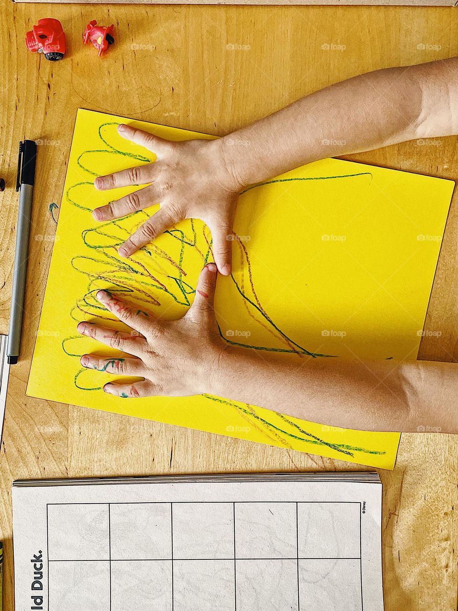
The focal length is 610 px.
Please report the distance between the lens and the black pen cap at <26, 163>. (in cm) 44.3
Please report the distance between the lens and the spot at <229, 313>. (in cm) 44.9
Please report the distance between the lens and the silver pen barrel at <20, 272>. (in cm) 44.6
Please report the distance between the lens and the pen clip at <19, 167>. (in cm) 44.7
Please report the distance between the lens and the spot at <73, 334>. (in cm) 45.1
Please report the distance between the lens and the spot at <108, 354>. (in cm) 45.2
